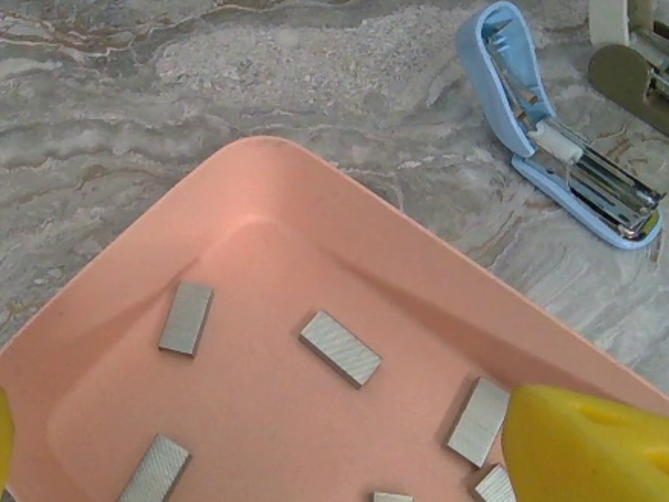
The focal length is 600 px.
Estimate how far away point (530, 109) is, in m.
0.240
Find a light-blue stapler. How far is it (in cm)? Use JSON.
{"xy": [555, 159], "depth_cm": 23.5}
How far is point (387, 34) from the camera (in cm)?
29.0
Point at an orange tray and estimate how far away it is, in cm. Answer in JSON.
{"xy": [294, 446], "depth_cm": 19.3}
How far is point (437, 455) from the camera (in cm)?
19.2
